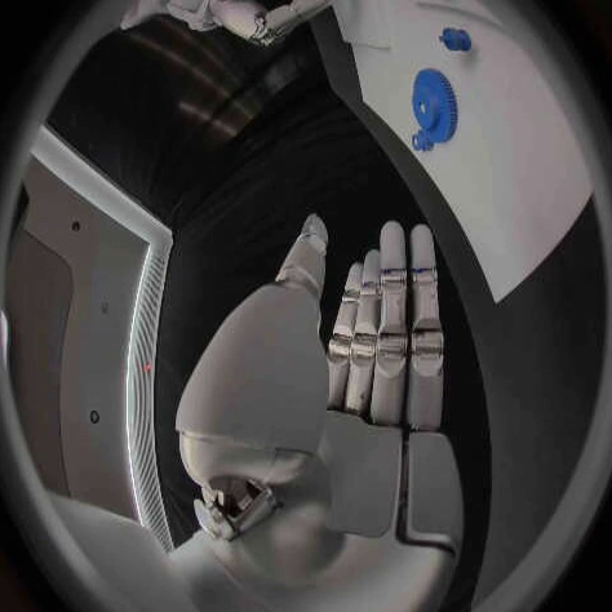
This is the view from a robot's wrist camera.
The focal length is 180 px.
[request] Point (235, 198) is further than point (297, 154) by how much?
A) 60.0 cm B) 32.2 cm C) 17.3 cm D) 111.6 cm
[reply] C
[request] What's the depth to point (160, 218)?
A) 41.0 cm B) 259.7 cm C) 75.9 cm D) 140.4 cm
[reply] D
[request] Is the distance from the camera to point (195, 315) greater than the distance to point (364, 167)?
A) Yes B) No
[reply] A
